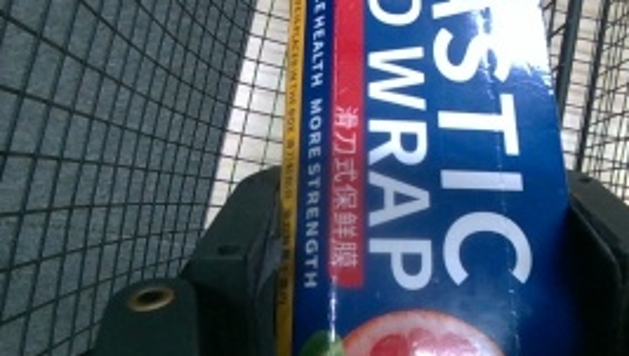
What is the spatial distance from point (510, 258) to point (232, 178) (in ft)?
0.774

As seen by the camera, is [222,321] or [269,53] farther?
[269,53]

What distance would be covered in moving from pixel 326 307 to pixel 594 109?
0.937ft

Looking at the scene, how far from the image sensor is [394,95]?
0.272ft

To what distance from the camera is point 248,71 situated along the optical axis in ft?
0.988

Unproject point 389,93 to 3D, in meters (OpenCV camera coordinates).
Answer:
(0.013, -0.014, 0.083)

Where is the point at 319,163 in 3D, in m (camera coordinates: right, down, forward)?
(0.001, -0.002, 0.079)

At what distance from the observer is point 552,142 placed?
0.266ft

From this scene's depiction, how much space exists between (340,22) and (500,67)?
0.094ft

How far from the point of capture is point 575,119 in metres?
0.295

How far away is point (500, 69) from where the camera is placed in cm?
8.5

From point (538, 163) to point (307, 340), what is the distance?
4.6cm

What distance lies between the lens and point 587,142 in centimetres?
29.4

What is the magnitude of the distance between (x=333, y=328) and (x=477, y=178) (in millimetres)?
32

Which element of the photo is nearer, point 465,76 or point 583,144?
point 465,76

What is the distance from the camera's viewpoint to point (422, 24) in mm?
87

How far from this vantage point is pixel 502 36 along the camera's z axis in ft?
0.283

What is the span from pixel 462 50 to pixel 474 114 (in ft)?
0.039

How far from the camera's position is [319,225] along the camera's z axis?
7.6 cm

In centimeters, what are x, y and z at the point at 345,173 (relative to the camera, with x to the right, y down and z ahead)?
(0.5, -0.1, 7.8)
